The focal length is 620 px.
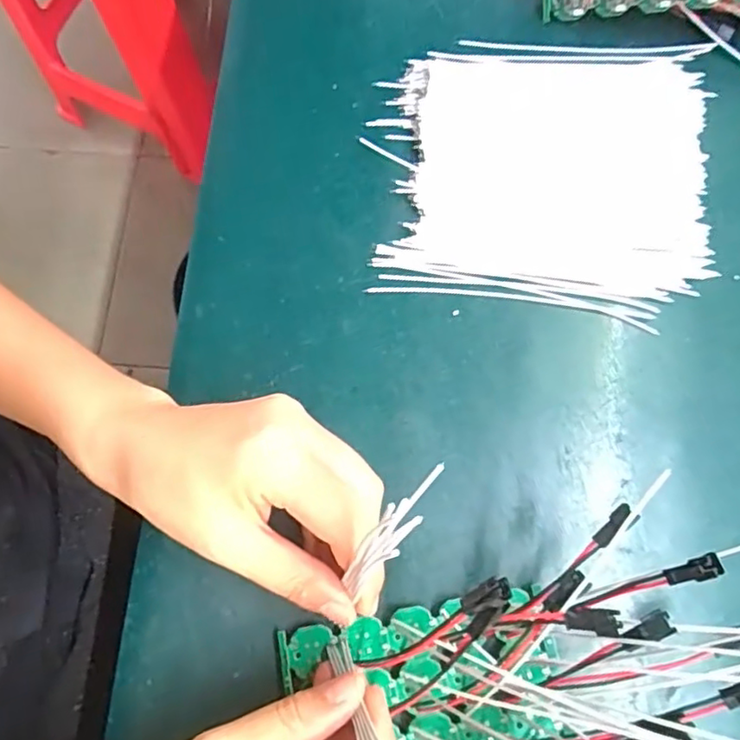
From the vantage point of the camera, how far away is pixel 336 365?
1.018 ft

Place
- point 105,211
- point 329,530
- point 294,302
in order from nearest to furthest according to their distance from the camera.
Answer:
point 329,530, point 294,302, point 105,211

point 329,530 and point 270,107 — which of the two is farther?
point 270,107

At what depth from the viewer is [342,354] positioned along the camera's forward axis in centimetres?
31.2

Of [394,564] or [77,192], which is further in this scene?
[77,192]

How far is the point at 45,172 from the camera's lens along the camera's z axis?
1.152m

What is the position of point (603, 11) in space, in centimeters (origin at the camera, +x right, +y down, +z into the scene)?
(13.0, -19.9, 34.3)

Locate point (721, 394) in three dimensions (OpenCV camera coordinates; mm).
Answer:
(173, 12, 305)

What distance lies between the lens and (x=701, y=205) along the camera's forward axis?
12.73 inches

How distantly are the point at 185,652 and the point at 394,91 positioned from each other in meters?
0.303

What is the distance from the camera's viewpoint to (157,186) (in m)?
1.139

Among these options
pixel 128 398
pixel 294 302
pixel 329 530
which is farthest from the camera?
pixel 294 302

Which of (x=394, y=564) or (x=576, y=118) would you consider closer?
(x=394, y=564)

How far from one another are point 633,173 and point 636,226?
0.100ft

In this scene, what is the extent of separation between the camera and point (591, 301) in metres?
0.315

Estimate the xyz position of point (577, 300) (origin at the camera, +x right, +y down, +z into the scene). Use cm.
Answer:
(10.6, -3.6, 31.6)

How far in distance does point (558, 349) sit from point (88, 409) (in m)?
0.223

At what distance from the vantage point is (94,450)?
0.262 meters

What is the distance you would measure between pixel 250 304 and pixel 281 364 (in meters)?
0.036

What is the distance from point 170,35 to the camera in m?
0.872

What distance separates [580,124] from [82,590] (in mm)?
392

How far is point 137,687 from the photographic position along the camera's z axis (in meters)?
0.275

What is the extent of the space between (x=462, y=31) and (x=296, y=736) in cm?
36.3
